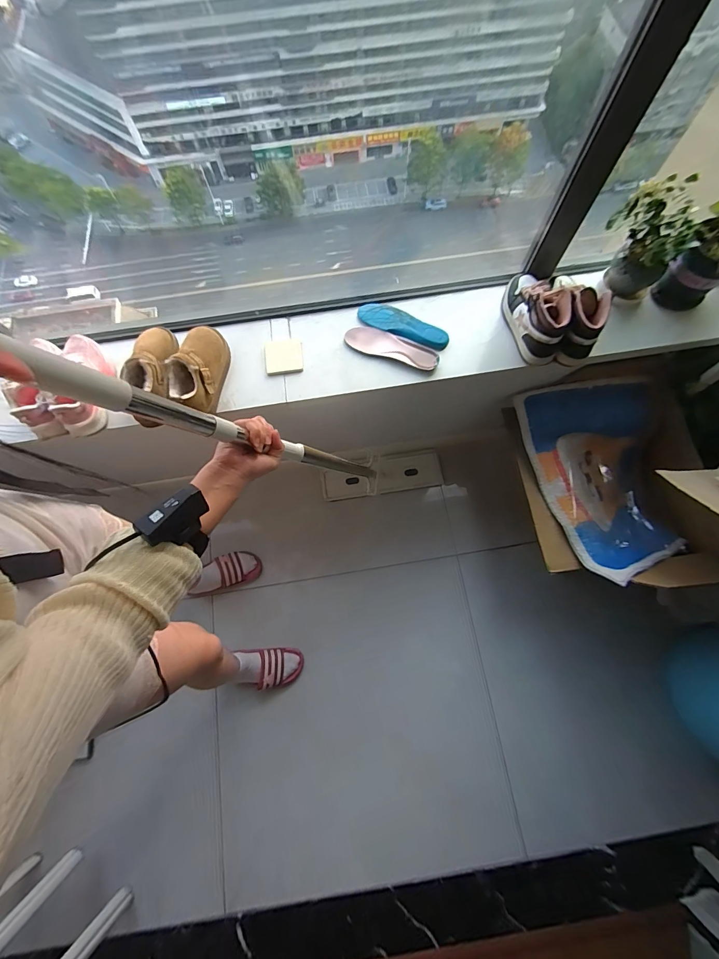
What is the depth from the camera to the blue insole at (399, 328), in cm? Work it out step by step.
Opposite edges: (358, 308), (449, 341)
True size across the line of sight: about 23.9 cm
Size in the image = sqrt((449 - 358)^2 + (341 - 308)^2) = 97 px
Focal length: about 370 px
Depth = focal length * true size / size in the image = 370 * 23.9 / 97 = 91.2 cm
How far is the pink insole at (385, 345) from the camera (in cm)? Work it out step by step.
Opposite edges: (344, 335), (438, 363)
True size across the line of sight: about 23.7 cm
Size in the image = sqrt((438 - 344)^2 + (363 - 335)^2) = 98 px
Depth = focal length * true size / size in the image = 370 * 23.7 / 98 = 89.5 cm
